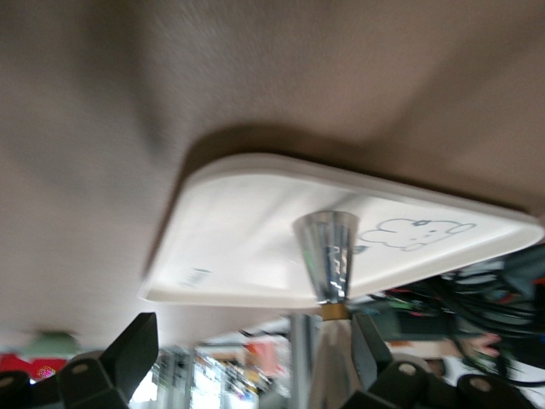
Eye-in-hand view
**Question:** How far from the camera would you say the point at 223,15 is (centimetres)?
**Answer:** The camera is 8.2 centimeters from the point at 223,15.

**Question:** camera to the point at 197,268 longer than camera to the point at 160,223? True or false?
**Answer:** True

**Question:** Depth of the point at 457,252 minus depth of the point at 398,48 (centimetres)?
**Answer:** Estimated 16.1 centimeters.

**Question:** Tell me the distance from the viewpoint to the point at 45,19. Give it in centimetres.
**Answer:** The camera is 8.1 centimeters from the point at 45,19.

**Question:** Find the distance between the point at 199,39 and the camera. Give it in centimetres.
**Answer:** Looks like 8.8 centimeters.

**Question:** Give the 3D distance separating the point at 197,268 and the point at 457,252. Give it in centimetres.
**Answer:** About 21.2 centimeters.

